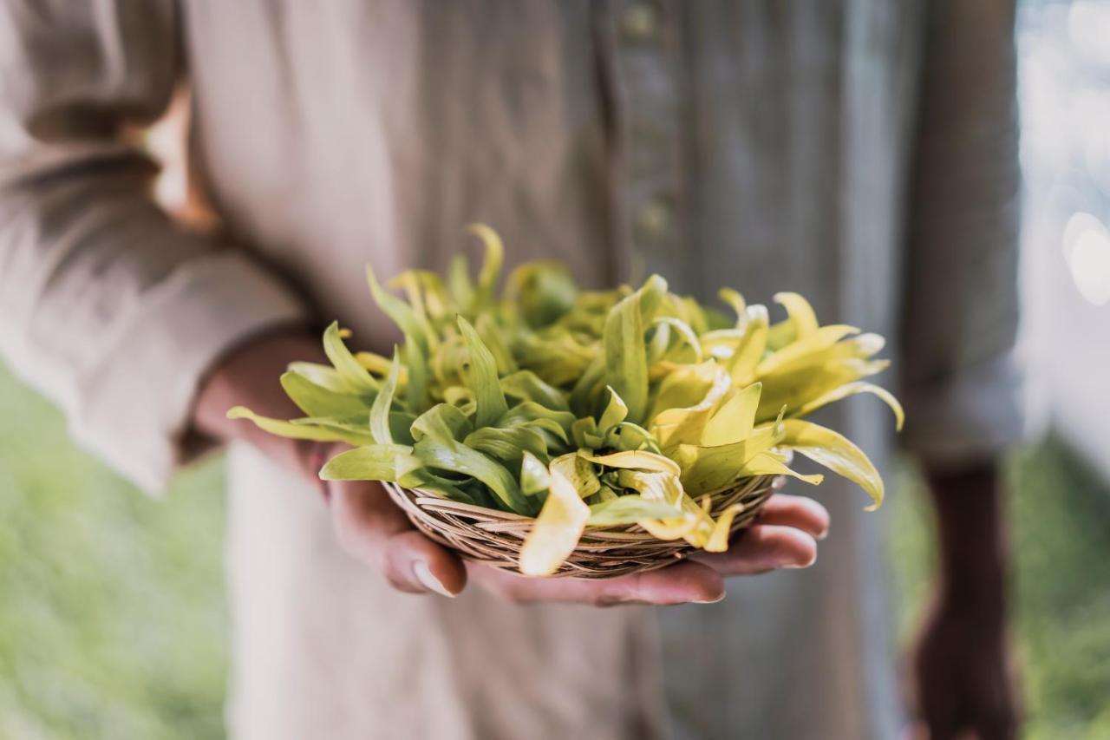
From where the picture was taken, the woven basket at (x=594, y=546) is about 0.547 m away.
